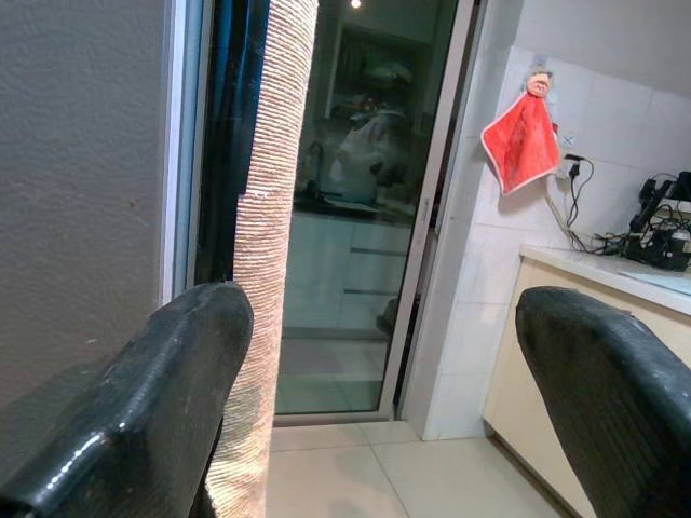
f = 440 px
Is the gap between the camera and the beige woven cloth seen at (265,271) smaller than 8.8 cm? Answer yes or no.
no
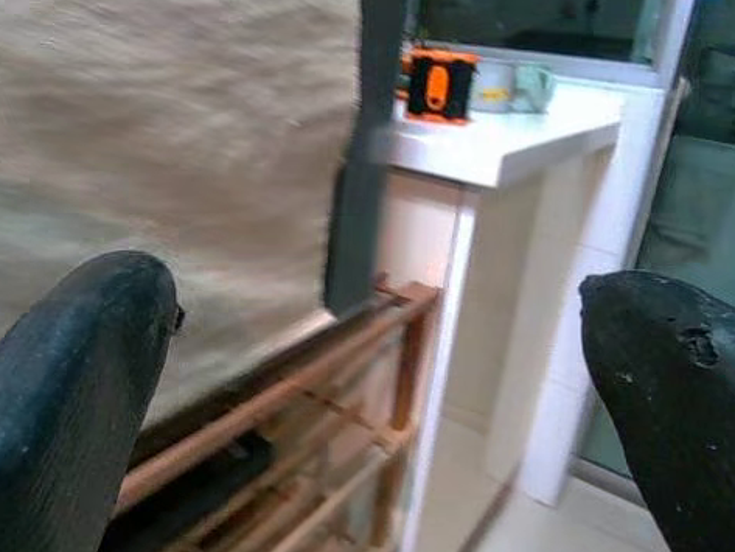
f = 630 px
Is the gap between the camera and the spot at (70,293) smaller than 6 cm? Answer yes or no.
no
